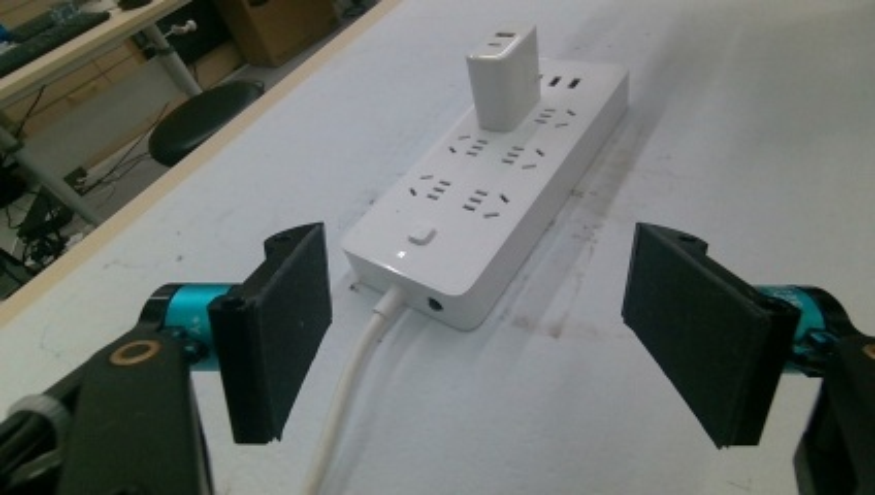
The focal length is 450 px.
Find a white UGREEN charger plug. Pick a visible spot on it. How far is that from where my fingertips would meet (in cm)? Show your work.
Where the fingertips would meet: pixel (475, 277), depth ≈ 11.4 cm
White UGREEN charger plug: pixel (502, 60), depth ≈ 25.0 cm
Forward = object depth - fingertip depth = 25.0 - 11.4 = 13.6 cm
Right of the fingertips ≈ 2.7 cm
Down from the fingertips ≈ -11.2 cm
Distance = √(forward² + right² + down²) = √(13.6² + 2.7² + (-11.2)²) = 17.8 cm
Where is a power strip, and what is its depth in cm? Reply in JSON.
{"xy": [442, 242], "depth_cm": 23.0}
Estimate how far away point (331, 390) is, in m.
0.222
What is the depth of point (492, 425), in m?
0.191
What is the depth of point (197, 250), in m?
0.329
